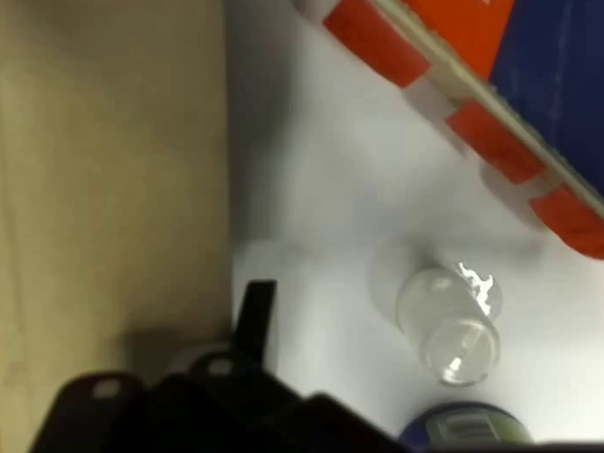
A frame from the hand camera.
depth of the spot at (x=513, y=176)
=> The camera is 165 millimetres from the spot at (x=513, y=176).
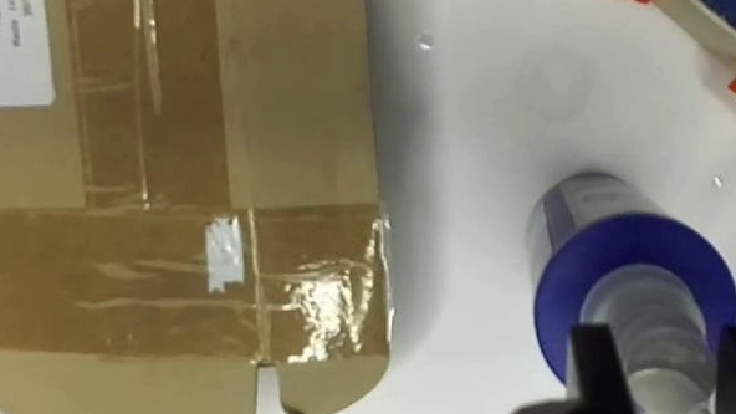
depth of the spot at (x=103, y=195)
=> The camera is 315 millimetres from the spot at (x=103, y=195).
